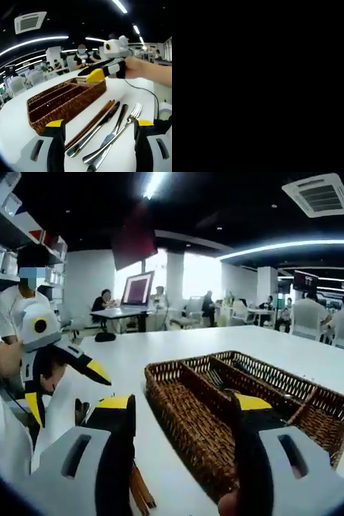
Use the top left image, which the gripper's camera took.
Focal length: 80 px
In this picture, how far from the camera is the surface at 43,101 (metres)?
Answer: around 0.299 metres
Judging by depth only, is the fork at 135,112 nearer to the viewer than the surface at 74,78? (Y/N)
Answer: Y
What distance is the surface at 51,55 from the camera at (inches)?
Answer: around 138.8 inches
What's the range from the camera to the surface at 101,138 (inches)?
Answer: around 5.1 inches
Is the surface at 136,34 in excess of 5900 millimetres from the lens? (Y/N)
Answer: N
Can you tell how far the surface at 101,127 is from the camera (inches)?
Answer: around 6.2 inches
